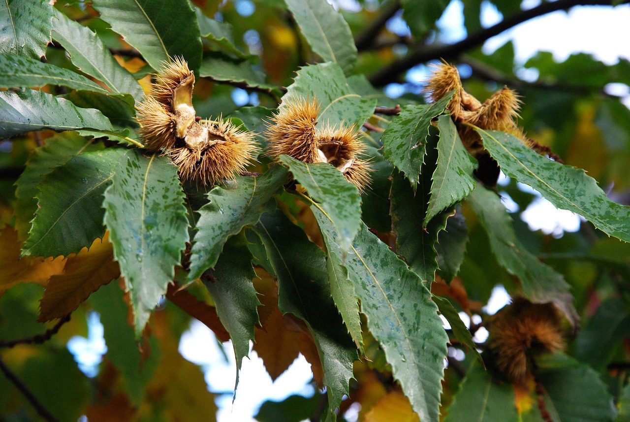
How far apart are the spiky chestnut burr at column 477, row 116 and the spiny husk at column 213, row 152 in real space, point to point?
A: 6.2cm
B: 11.2cm
C: 20.2cm
C
distance from point column 74, row 121 to point column 38, row 5?
A: 4.3cm
B: 9.0cm
C: 19.1cm
D: 40.5cm
B
How far away from the viewer does the spiky chestnut burr at column 477, row 116 sit?
A: 64.0cm
B: 34.4cm
A
depth of the spiny husk at column 213, row 152
A: 56.9cm
B: 208.9cm
C: 109.1cm
A
What's the length of the vector from point column 99, row 53 to point column 562, row 191?
A: 35.1cm
B: 23.8cm
A
